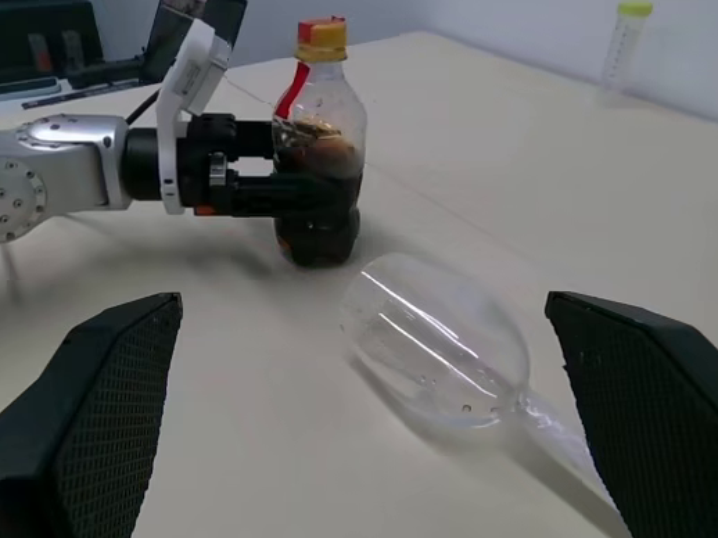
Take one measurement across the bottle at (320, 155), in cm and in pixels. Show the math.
True size ≈ 16.3 cm
Edges: (320, 20), (320, 264)
Size in the image = 264 - 20 = 244 px
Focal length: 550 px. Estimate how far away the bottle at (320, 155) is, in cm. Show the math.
Distance from the camera = focal length × true size / size in the image = 550 × 16.3 / 244 = 36.7 cm
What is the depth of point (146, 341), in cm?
8.3
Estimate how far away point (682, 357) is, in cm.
6.9
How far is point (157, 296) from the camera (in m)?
0.094
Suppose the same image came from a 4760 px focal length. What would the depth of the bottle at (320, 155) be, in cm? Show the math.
Distance from the camera = focal length × true size / size in the image = 4760 × 16.3 / 244 = 318.0 cm
